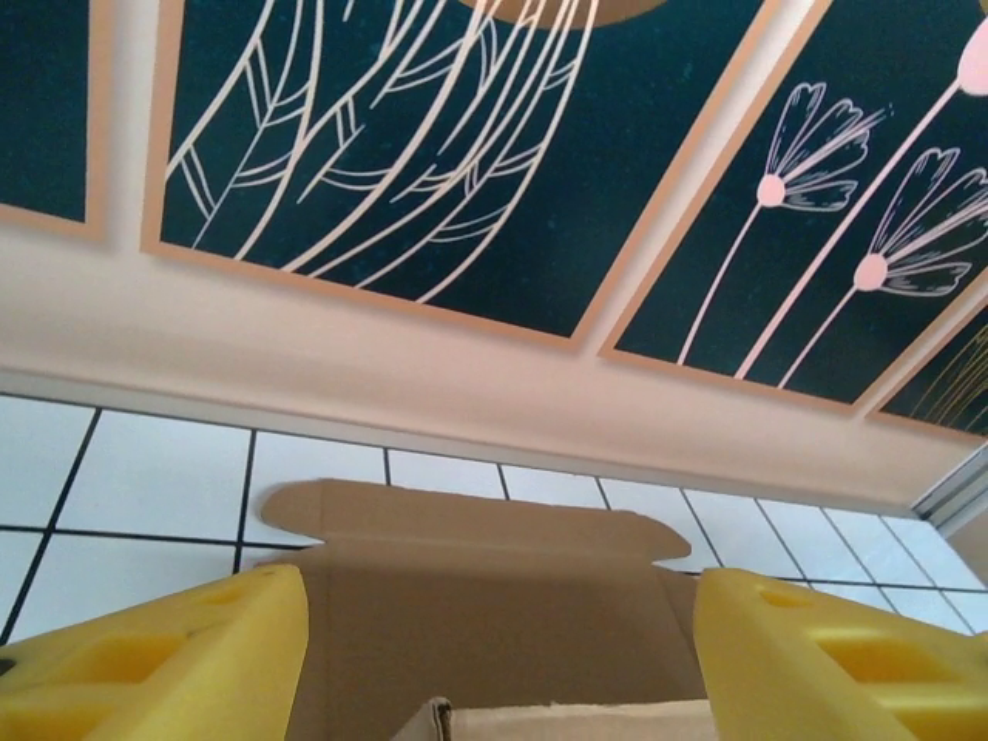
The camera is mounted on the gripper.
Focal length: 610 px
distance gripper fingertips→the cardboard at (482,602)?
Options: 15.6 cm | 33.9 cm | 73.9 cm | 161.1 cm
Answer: 33.9 cm
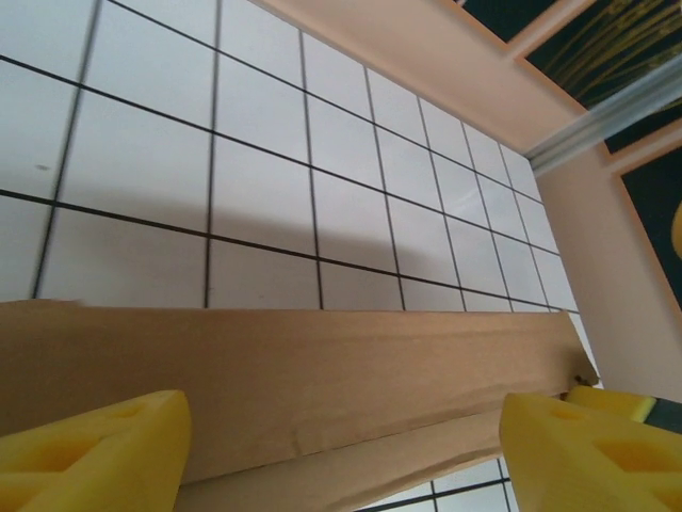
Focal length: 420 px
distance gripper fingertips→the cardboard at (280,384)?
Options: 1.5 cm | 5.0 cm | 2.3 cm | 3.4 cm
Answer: 5.0 cm
